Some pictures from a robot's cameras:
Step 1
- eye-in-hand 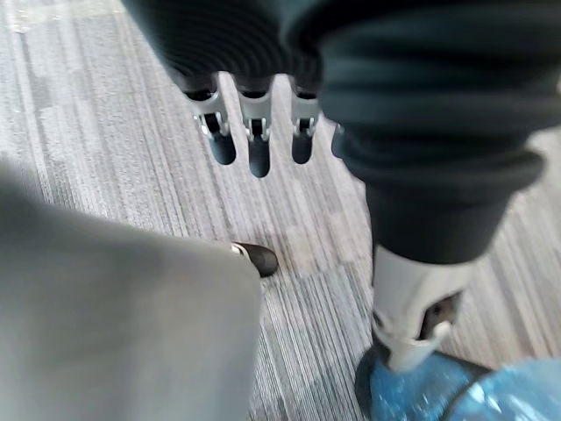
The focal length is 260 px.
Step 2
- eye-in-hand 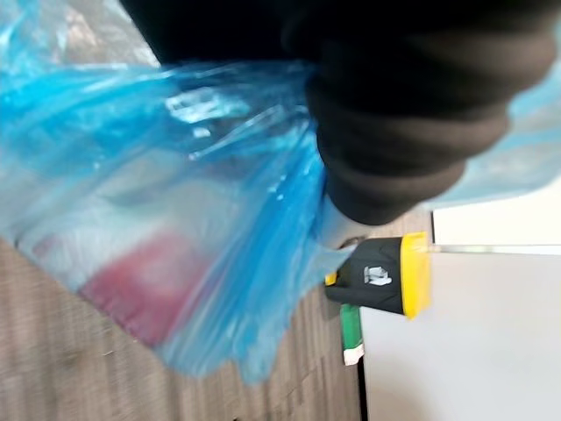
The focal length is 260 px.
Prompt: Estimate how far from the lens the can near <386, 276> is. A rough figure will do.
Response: 43 inches

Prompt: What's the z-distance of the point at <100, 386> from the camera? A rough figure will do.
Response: 22 inches

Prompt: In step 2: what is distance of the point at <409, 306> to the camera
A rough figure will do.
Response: 41 inches

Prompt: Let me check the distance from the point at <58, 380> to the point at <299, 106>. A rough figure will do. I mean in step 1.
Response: 7 inches

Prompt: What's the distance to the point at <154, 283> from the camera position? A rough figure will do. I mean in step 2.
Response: 5 inches

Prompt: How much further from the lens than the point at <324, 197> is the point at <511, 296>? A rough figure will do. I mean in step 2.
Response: 41 inches

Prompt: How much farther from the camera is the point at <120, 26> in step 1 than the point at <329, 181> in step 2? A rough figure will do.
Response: 20 inches

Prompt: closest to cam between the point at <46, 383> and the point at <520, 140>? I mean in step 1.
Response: the point at <520, 140>

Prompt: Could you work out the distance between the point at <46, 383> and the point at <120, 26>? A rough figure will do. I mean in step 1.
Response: 28 inches

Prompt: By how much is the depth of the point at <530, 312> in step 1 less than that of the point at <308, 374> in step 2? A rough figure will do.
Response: 21 inches

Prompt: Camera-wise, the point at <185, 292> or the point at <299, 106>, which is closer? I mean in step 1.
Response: the point at <299, 106>

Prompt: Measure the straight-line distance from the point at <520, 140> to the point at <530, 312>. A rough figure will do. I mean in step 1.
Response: 34 inches

